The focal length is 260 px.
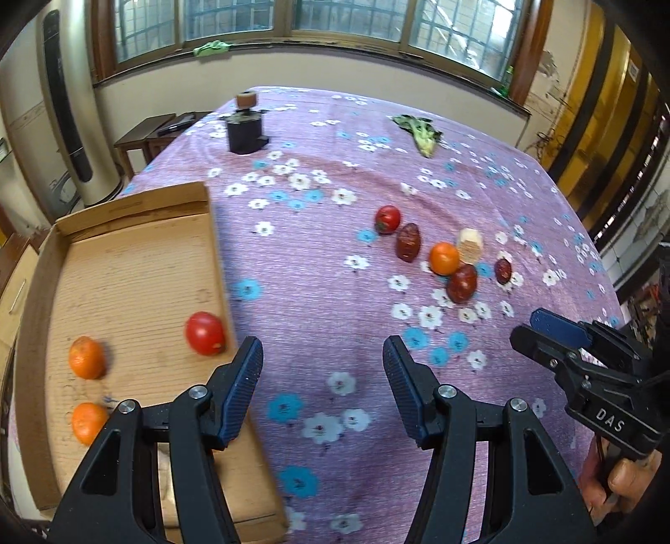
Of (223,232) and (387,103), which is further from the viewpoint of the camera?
(387,103)

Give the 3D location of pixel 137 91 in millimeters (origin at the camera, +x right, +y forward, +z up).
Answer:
(-1171, 998, 1164)

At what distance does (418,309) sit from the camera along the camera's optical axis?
0.713ft

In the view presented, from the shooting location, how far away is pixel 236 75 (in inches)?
39.93

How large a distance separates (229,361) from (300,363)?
5.2cm

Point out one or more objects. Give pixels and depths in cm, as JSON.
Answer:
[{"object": "cardboard tray", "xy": [138, 209], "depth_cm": 22.1}, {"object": "red tomato", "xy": [204, 334], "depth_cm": 15.8}]

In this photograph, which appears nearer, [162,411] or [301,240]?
[162,411]

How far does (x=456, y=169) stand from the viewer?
385 mm

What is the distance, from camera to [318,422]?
6.14 inches

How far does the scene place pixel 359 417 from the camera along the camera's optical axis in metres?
0.16

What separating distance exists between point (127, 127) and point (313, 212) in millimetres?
1900

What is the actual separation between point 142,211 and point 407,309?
287 mm

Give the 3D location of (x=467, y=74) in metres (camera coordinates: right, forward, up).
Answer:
(0.763, 0.885, 1.053)

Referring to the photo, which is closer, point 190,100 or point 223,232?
point 223,232

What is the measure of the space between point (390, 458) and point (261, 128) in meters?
0.41

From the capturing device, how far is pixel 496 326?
212mm

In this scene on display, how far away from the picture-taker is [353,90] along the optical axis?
3.472 ft

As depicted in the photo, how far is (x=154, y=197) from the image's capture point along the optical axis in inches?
8.71
